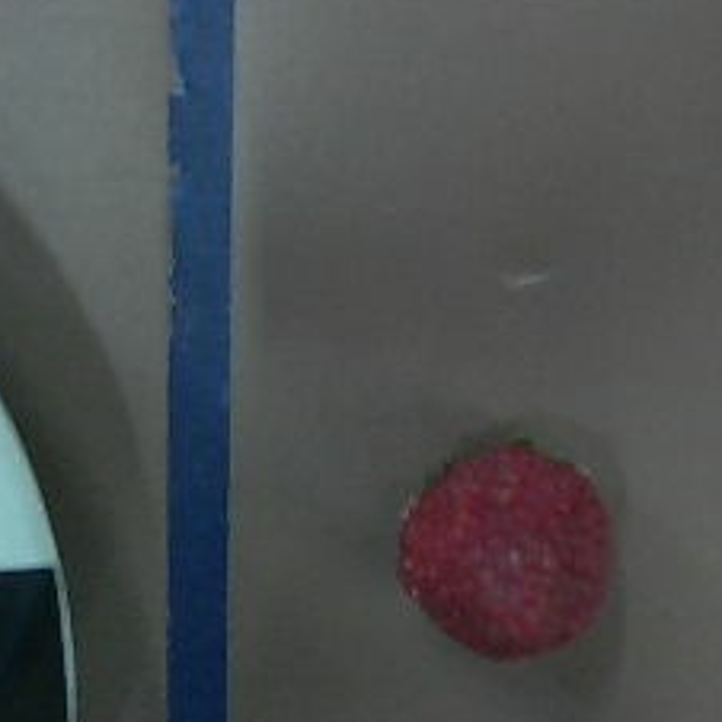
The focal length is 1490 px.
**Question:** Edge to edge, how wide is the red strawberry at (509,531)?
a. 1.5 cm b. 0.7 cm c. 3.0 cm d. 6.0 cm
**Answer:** c

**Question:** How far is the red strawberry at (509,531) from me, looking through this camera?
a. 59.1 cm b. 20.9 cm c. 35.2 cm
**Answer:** b

